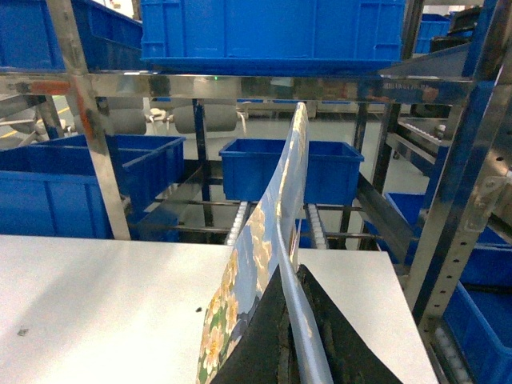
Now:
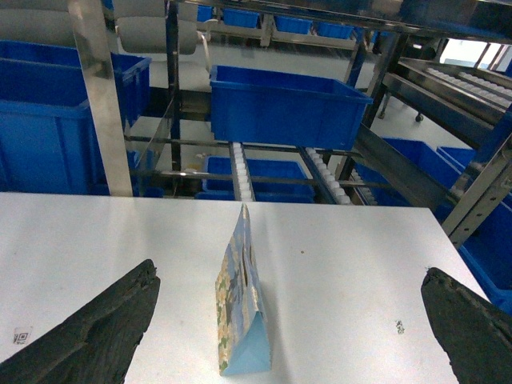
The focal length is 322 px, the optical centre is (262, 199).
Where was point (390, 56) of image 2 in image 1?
[388, 118]
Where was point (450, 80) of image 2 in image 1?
hidden
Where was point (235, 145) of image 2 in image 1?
[242, 203]
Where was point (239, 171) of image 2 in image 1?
[234, 224]
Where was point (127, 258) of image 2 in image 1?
[111, 284]
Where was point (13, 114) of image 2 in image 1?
[59, 184]
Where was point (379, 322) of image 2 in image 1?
hidden
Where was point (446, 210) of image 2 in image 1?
[412, 254]
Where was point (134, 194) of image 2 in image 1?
[131, 239]
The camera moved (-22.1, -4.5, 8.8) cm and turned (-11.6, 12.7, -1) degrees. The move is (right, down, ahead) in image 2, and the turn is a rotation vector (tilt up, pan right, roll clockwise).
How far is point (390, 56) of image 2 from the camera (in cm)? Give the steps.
Same point in image 1: (388, 118)
Lens distortion: small
Corrected for the turn = (388, 118) rotated by (11.6, -12.7, 1) degrees = (319, 53)
Shift in x = 319 - 390 = -71 px
Pixels from centre = 319 - 262 = 57 px
Depth = (focal length × move right - pixels from centre × move ahead) / shift = (322 × (-22.1) - 57 × 8.8) / (-71) = (-7116.2 - 501.6) / (-71) = -7617.8 / (-71) = 107.3 cm
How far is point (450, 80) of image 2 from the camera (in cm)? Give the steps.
Same point in image 1: hidden, so can't triangulate
Estimated depth ≈ 114.4 cm
